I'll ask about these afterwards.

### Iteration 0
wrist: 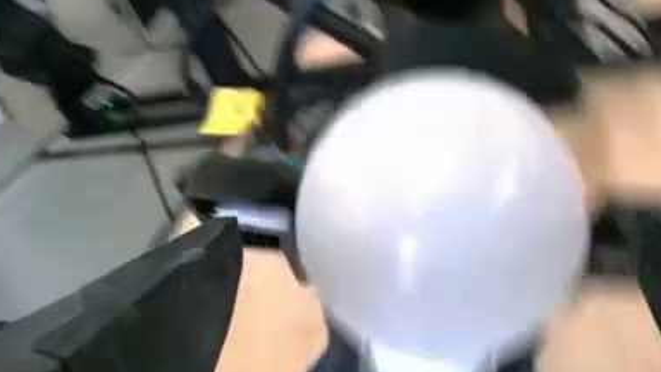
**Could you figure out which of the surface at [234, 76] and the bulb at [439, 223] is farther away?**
The surface at [234, 76].

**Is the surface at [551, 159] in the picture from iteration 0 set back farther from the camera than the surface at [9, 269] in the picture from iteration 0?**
No.


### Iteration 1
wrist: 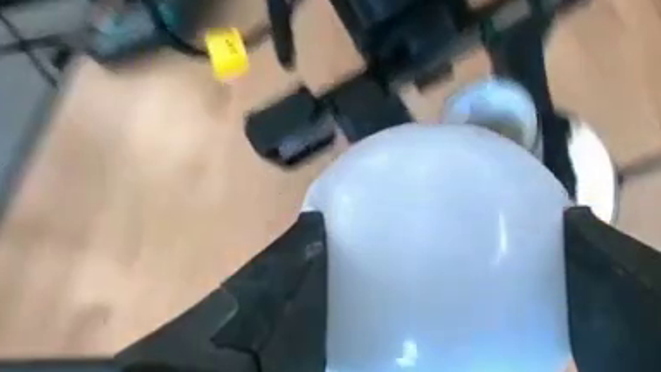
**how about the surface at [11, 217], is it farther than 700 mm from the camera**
No.

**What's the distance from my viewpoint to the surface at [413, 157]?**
Roughly 102 mm.

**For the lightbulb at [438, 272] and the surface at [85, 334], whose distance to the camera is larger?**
The surface at [85, 334].

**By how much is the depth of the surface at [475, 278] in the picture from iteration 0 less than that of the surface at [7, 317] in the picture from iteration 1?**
320 mm.

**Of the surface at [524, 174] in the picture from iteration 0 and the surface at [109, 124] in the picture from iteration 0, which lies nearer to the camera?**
The surface at [524, 174] in the picture from iteration 0.

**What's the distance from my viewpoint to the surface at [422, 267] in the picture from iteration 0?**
Roughly 103 mm.

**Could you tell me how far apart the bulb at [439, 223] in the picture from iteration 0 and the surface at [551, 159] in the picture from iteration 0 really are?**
Roughly 25 mm.

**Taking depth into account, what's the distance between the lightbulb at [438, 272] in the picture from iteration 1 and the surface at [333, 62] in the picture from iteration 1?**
Roughly 363 mm.

